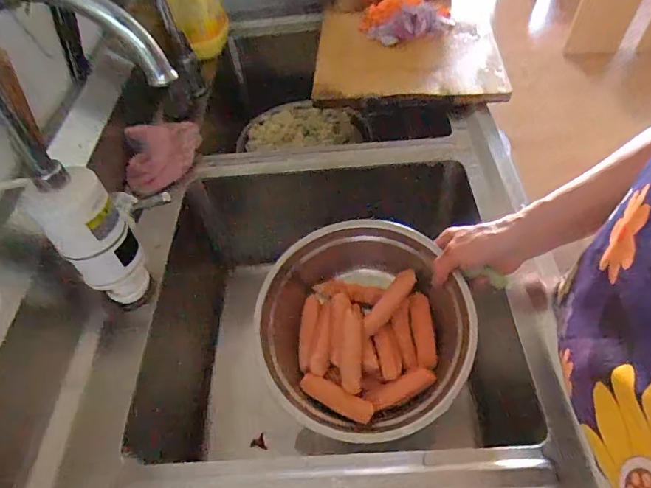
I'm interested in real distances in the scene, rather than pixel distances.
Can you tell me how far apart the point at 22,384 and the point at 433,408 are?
49.1 centimetres

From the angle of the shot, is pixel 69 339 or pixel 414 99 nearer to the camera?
pixel 69 339

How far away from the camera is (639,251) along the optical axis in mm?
271

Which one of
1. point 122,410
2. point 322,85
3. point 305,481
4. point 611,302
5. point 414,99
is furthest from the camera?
point 322,85

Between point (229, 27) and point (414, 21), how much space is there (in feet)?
1.434

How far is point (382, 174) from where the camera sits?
67.6 cm

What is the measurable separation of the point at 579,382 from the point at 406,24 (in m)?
0.749

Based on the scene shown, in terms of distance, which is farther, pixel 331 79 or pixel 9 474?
pixel 331 79

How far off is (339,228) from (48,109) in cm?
45.2

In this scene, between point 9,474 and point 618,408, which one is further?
point 9,474

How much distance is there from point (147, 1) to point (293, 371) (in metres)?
0.692

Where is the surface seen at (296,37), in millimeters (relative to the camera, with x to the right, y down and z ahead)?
(-73, -515, 1111)

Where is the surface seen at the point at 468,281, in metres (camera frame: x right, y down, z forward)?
(0.162, 0.043, 0.507)

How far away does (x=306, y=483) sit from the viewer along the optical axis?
1.325 feet

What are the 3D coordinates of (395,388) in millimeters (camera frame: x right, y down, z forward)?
(79, 163, 503)

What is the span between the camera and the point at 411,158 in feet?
2.237

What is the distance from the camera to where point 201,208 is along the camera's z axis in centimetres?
67.2

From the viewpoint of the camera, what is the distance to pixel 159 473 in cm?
42.8

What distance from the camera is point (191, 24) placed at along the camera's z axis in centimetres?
91.8

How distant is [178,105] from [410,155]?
43.1cm

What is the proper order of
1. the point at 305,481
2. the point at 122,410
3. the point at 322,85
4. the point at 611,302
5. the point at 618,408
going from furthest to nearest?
1. the point at 322,85
2. the point at 122,410
3. the point at 305,481
4. the point at 611,302
5. the point at 618,408

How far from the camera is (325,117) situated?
104.5 cm

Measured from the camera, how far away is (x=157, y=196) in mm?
663
